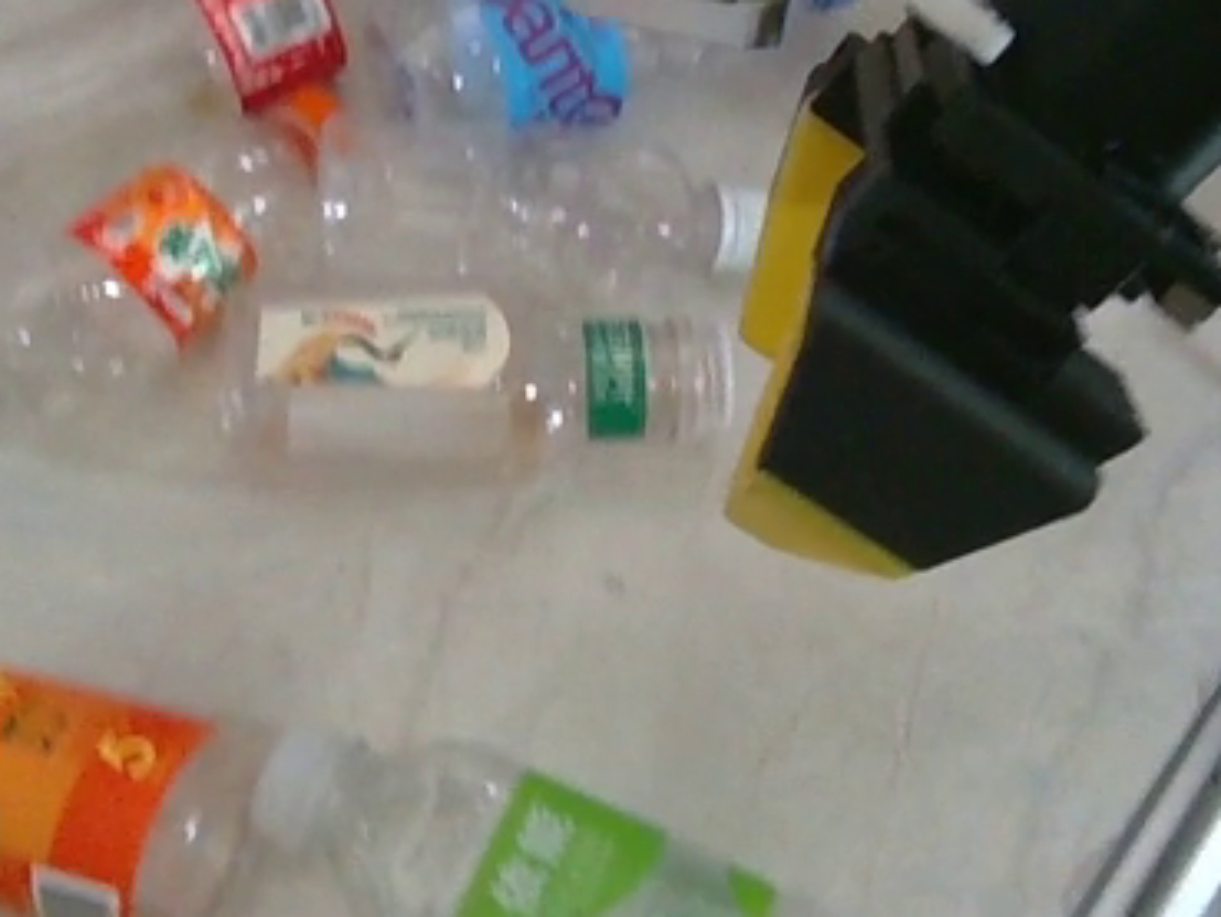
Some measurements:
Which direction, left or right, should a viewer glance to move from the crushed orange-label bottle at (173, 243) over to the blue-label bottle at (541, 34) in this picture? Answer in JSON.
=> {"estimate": "right"}
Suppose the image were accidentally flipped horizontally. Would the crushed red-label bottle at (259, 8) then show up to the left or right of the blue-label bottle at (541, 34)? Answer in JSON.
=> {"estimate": "right"}
